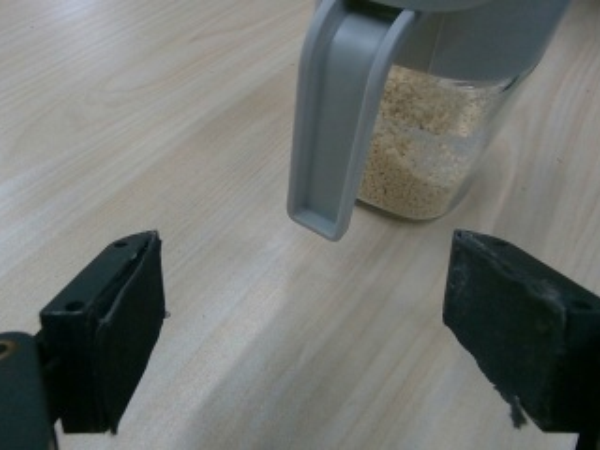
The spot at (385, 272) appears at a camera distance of 16.0 centimeters.
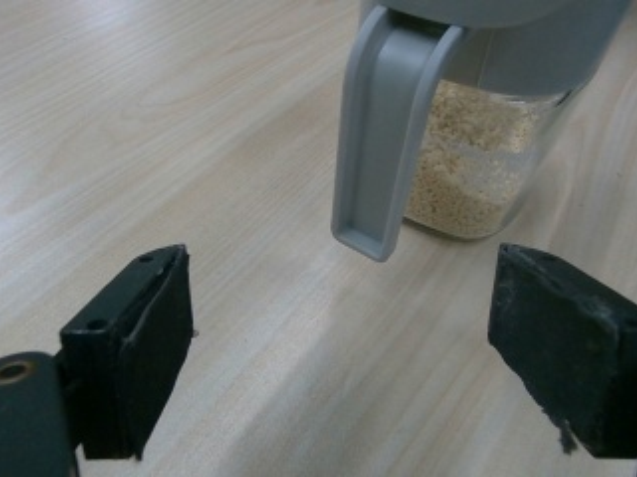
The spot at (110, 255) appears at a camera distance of 17.3 centimeters.
